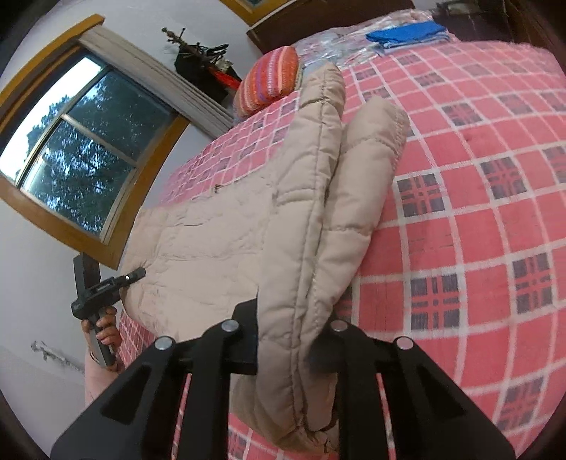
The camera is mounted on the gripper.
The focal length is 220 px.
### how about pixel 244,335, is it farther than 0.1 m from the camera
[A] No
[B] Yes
[A] No

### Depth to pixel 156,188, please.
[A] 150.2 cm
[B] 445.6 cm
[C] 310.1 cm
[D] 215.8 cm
[A] 150.2 cm

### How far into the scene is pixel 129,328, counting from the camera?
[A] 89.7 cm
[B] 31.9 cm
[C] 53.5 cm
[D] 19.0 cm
[C] 53.5 cm

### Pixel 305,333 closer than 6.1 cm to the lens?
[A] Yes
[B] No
[B] No

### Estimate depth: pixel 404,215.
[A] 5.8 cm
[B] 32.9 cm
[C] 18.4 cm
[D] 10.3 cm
[C] 18.4 cm

